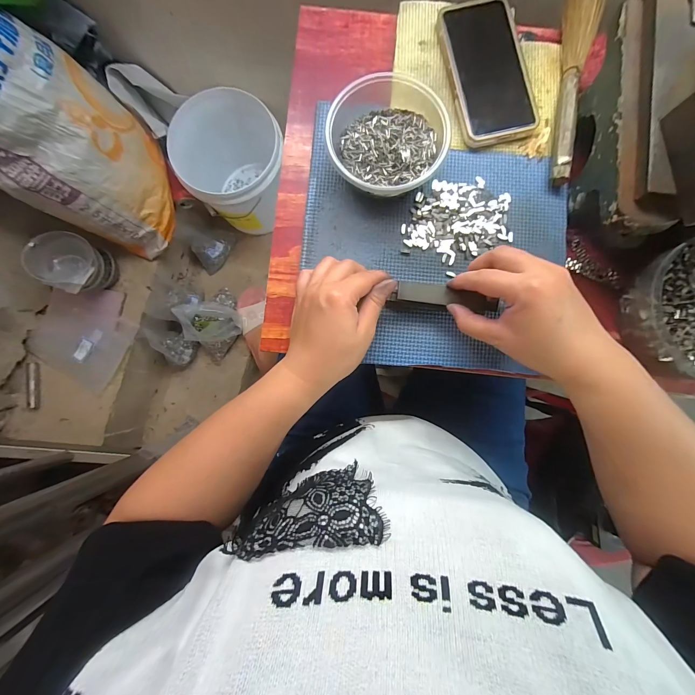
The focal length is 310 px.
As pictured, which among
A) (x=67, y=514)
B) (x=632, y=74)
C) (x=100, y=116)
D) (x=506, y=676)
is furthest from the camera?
(x=100, y=116)

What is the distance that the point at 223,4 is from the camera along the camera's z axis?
57.0 cm

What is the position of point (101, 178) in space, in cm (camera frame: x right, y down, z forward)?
(-51.4, -35.3, 64.8)

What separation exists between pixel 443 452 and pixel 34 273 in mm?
942

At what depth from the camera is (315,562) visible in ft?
0.567

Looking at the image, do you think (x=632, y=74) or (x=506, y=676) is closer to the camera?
(x=506, y=676)

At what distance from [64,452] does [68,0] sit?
972 millimetres

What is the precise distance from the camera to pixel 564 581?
172 millimetres

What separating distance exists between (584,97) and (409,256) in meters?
0.241

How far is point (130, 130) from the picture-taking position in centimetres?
67.9

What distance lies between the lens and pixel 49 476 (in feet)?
2.248

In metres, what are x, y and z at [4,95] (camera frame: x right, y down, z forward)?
(-0.564, -0.414, 0.510)

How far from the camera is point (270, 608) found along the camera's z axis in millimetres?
154

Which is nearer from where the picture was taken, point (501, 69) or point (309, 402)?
point (309, 402)

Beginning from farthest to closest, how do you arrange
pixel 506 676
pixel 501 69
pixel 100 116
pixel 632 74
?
pixel 100 116 → pixel 501 69 → pixel 632 74 → pixel 506 676

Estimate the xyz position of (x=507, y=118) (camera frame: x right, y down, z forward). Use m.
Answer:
(0.169, -0.242, 0.327)

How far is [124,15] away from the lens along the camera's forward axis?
0.648 m

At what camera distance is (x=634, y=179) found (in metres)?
0.258

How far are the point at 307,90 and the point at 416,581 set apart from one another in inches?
18.39

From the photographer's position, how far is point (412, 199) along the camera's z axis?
12.90 inches

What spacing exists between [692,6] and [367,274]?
13.79 inches

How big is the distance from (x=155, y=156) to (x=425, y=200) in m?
0.742

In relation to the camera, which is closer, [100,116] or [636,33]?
[636,33]
